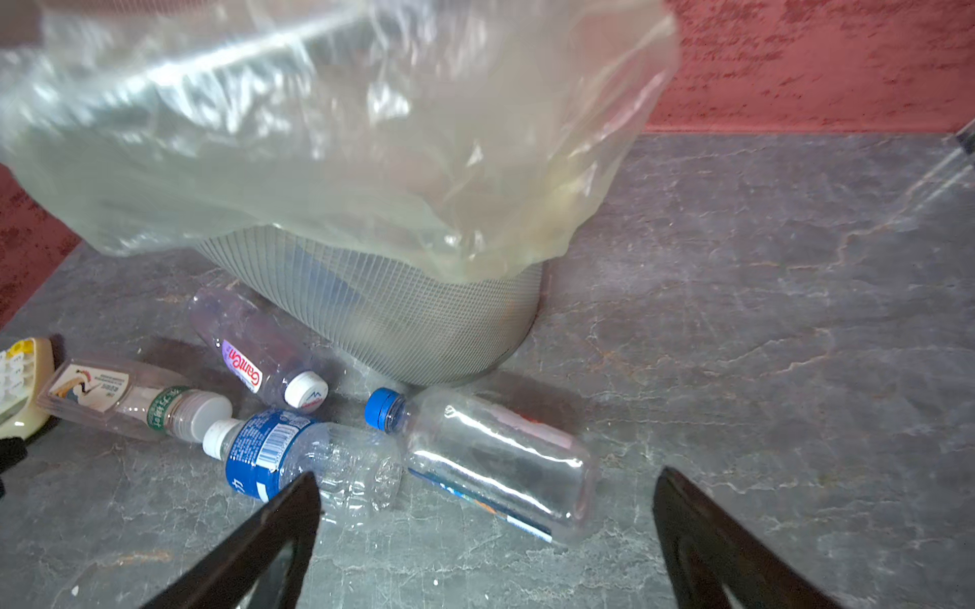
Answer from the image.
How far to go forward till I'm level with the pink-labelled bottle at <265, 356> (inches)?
7.5 inches.
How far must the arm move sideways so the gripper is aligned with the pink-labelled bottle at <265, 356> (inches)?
7.5 inches to the left.
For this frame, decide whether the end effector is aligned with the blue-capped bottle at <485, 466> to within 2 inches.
No.
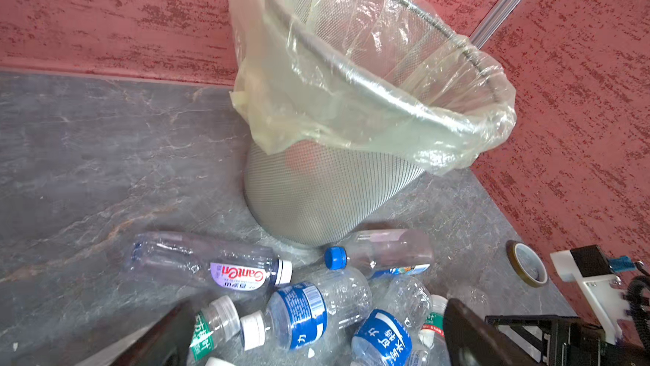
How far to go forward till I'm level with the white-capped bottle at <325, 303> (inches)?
5.5 inches.
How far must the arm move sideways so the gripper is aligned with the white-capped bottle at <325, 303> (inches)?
0.4 inches to the right.
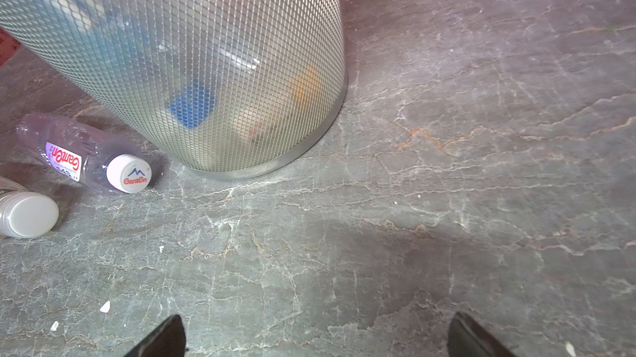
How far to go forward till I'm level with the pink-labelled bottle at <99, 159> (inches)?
6.6 inches.
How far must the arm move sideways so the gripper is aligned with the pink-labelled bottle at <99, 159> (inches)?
7.6 inches to the left.
